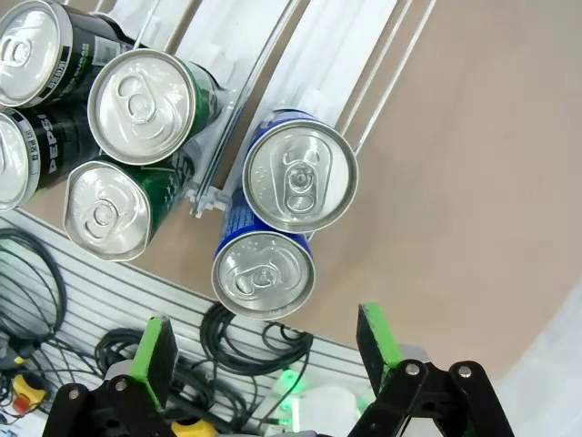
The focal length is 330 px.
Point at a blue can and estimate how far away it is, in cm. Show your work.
Location: (265, 274)
Edge pixels: (219, 245), (314, 271)
Size in the image = sqrt((314 - 219)^2 + (271 - 245)^2) = 98 px
Physical size ≈ 4.8 cm
Distance from the camera = focal length * physical size / size in the image = 330 * 4.8 / 98 = 16.2 cm
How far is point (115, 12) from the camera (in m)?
0.21
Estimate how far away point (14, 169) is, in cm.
11.9
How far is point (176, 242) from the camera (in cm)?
30.2
